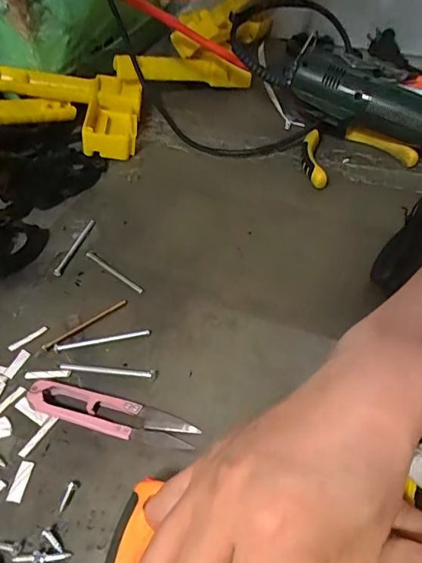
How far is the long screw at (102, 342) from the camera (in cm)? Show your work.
Endpoints: (53, 348), (151, 332)
Real span: about 6.6 cm
Span in the image = sqrt((151 - 53)^2 + (348 - 332)^2) = 99 px
Focal length: about 450 px
Distance = focal length * real span / span in the image = 450 * 6.6 / 99 = 30.0 cm
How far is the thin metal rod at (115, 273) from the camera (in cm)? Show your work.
Endpoints: (87, 252), (142, 293)
Real span: about 5.2 cm
Span in the image = sqrt((142 - 87)^2 + (293 - 252)^2) = 69 px
Distance = focal length * real span / span in the image = 450 * 5.2 / 69 = 33.9 cm
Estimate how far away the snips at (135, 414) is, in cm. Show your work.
Endpoints: (29, 389), (198, 435)
Real span: about 10.1 cm
Span in the image = sqrt((198 - 29)^2 + (435 - 389)^2) = 175 px
Distance = focal length * real span / span in the image = 450 * 10.1 / 175 = 26.0 cm
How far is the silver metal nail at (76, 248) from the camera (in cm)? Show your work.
Endpoints: (93, 219), (55, 276)
Real span: about 5.5 cm
Span in the image = sqrt((93 - 55)^2 + (276 - 219)^2) = 69 px
Distance = focal length * real span / span in the image = 450 * 5.5 / 69 = 35.9 cm
